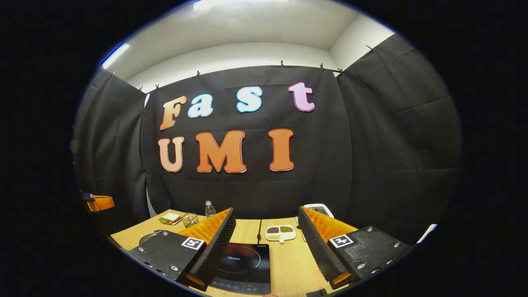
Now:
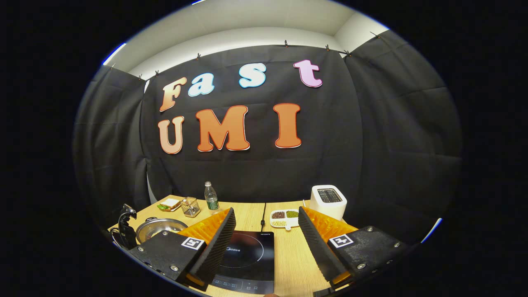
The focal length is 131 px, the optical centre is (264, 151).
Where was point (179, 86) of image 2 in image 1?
[179, 104]
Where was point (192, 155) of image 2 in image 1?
[192, 174]
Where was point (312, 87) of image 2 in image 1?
[305, 111]
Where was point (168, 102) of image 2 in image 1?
[169, 121]
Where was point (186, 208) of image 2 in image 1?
[187, 223]
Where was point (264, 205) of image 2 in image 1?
[259, 221]
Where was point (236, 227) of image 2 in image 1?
[234, 240]
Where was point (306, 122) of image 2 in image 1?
[299, 146]
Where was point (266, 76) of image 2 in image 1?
[262, 101]
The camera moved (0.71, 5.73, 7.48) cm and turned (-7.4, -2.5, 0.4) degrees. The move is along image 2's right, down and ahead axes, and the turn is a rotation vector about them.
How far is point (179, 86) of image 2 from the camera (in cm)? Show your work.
Same point in image 1: (179, 104)
Lens distortion: too large to triangulate
Estimated depth ≈ 78.7 cm
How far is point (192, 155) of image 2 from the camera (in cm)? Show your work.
Same point in image 1: (192, 174)
Lens distortion: too large to triangulate
Estimated depth ≈ 84.5 cm
